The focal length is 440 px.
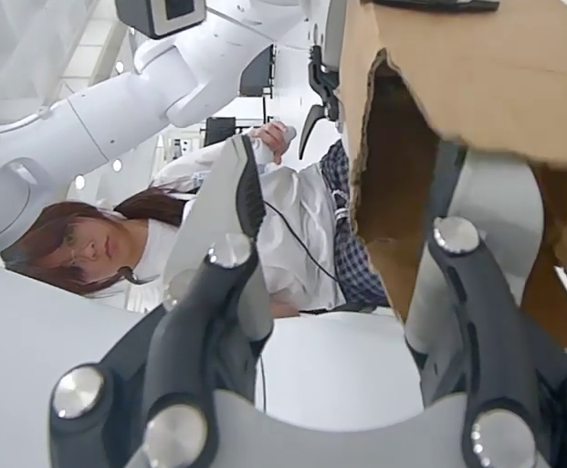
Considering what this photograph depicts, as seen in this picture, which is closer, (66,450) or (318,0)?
(66,450)

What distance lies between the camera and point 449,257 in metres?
0.080

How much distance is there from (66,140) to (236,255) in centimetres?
50.2

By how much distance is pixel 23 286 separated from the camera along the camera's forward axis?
42.9cm

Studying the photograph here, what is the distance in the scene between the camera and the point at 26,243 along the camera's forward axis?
36.10 inches

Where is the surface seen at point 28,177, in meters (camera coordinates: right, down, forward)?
(-0.290, -0.065, 0.533)

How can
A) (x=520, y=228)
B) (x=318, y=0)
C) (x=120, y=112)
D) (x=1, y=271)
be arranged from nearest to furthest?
(x=520, y=228) → (x=318, y=0) → (x=1, y=271) → (x=120, y=112)

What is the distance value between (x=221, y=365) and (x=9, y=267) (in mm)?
976

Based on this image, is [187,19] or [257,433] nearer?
[257,433]

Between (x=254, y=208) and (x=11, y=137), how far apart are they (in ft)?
1.644

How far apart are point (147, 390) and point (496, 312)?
2.19 inches

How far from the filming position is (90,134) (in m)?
0.525

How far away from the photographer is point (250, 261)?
0.093 m

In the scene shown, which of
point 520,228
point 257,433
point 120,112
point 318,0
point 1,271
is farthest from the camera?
point 120,112

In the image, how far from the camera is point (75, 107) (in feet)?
1.725

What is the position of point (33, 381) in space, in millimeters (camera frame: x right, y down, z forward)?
(-190, 109, 384)

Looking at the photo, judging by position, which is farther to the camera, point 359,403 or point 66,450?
point 359,403

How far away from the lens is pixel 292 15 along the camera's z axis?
358mm

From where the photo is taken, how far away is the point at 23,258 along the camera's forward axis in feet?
2.995

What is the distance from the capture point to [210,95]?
0.532 m

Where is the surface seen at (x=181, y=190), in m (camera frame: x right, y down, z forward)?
(-0.231, -0.098, 1.014)

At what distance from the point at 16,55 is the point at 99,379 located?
652.7cm
